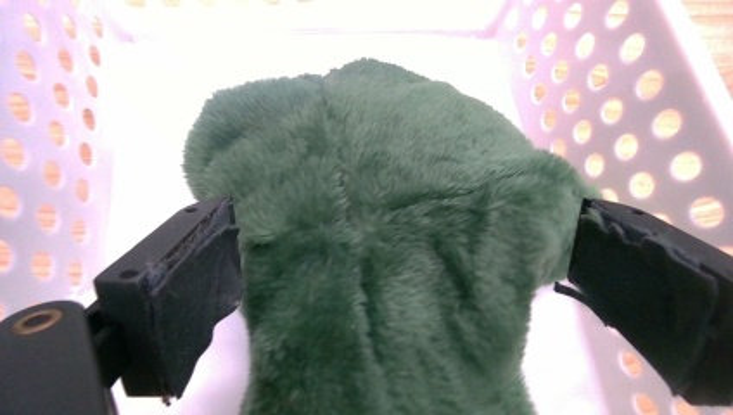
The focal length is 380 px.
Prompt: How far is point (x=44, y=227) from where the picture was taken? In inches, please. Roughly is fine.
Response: It's about 5 in away.

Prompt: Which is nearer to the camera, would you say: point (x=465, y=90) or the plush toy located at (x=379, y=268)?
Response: The plush toy located at (x=379, y=268) is closer to the camera.

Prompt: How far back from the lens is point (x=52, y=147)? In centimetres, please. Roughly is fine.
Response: 12 cm or so.

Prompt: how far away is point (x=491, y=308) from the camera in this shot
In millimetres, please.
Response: It's about 97 mm away.

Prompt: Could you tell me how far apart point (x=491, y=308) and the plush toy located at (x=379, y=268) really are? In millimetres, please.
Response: I'd say 31 mm.

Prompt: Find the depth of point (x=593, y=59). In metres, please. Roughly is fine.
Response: That's 0.14 m.

